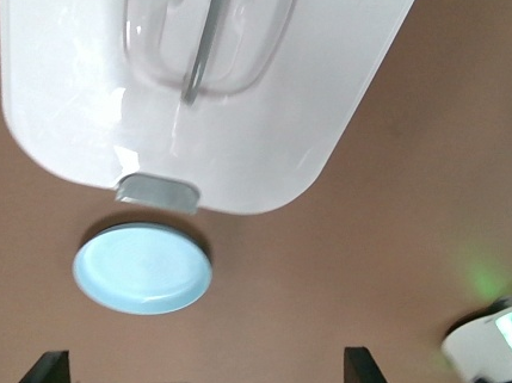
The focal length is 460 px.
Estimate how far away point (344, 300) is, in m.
0.75
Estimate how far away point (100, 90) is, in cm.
31.1
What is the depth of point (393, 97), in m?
0.51
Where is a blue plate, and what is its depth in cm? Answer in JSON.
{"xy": [142, 270], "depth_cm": 66.2}
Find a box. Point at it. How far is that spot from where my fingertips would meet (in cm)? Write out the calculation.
Where the fingertips would meet: at (208, 357), depth ≈ 16.4 cm
Box: at (94, 80), depth ≈ 30.6 cm
Ahead = object depth - fingertip depth = 30.6 - 16.4 = 14.2 cm
Right of the fingertips ≈ -8.5 cm
Down from the fingertips ≈ -13.2 cm
Total distance = √(ahead² + right² + down²) = √(14.2² + (-8.5)² + (-13.2)²) = 21.2 cm
